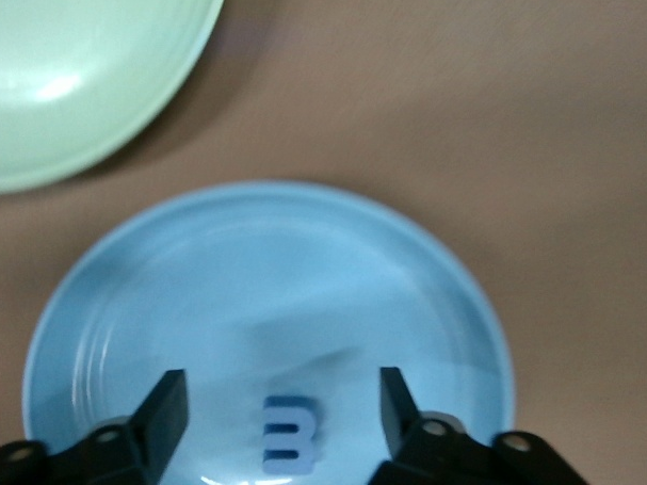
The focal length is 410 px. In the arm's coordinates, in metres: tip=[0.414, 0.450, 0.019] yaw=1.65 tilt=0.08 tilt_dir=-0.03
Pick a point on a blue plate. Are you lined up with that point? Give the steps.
Blue plate: at (279, 290)
Where the gripper would land: (286, 363)
Offset right in the picture ≈ -0.002 m
Offset up in the picture ≈ 0.033 m
Picture right, in the arm's axes = (cos(yaw), sin(yaw)) = (cos(1.65), sin(1.65)) = (-0.079, 0.997)
Picture up, in the arm's axes = (-sin(yaw), cos(yaw)) = (-0.997, -0.079)
Move = offset right × picture right + offset up × picture up = -0.002 × (-0.079, 0.997) + 0.033 × (-0.997, -0.079) = (-0.033, -0.005) m
Goal = tip + move = (0.414, 0.450) + (-0.033, -0.005) = (0.381, 0.445) m
Distance to move = √((-0.033)² + (-0.005)²) = 0.033 m
Lined up (within 0.02 m)? 0.033 ≥ 0.02, so no
